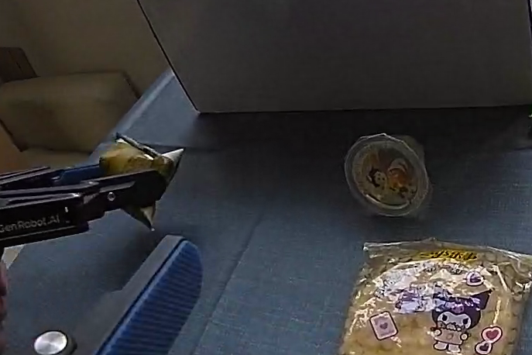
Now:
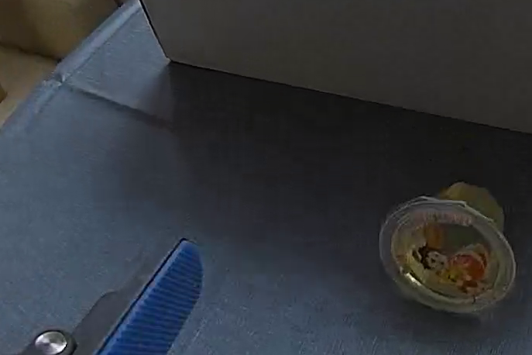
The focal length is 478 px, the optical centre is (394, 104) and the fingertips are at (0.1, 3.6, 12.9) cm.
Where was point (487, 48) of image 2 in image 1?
[403, 55]
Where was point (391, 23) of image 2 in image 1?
[342, 52]
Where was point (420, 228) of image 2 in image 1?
[365, 158]
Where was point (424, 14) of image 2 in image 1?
[361, 42]
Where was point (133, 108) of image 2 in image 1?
[179, 147]
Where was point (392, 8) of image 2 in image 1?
[341, 42]
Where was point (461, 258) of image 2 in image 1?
[393, 171]
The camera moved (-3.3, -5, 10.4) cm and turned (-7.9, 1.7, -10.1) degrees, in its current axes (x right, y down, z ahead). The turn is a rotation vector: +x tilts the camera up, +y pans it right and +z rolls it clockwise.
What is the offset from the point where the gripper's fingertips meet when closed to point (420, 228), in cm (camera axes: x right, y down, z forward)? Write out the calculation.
Same point in image 1: (365, 158)
Lens distortion: small
With the camera's turn undone = (365, 158) rotated by (7.9, -1.7, 10.1) degrees = (348, 85)
Disparity in y = 85 − 228 = -143 px
Pixels from centre = 85 − 104 = -19 px
Depth = (focal length × move down − pixels from centre × move ahead) / disparity = (478 × (-5) − (-19) × 10.4) / (-143) = (-2390 − (-197.6)) / (-143) = -2192.4 / (-143) = 15.3 cm
Right of the camera = (x − centre x) × depth / focal length = (420 − 394) × 15.3 / 478 = 0.8 cm
Down from the camera = (y − centre y) × depth / focal length = (228 − 104) × 15.3 / 478 = 4.0 cm
Offset = (right, down, depth) − fingertips = (0.8, 4.0, 15.3) − (0.1, 3.6, 12.9) = (0.7, 0.4, 2.4) cm
Between the fingers? no
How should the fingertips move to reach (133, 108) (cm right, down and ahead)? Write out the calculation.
Same point in image 1: (179, 147)
Lens distortion: large, but it mostly cancels out here
With the camera's turn undone = (179, 147) rotated by (7.9, -1.7, 10.1) degrees = (163, 41)
Disparity in y = 41 − 108 = -67 px
Pixels from centre = 41 − 104 = -63 px
Depth = (focal length × move down − pixels from centre × move ahead) / disparity = (478 × (-5) − (-63) × 10.4) / (-67) = (-2390 − (-655.2)) / (-67) = -1734.8 / (-67) = 25.9 cm
Right of the camera ≈ -15.8 cm
Down from the camera ≈ 0.3 cm
Offset = (right, down, depth) − fingertips = (-15.8, 0.3, 25.9) − (0.1, 3.6, 12.9) = (-15.9, -3.3, 13.0) cm
Between the fingers? no
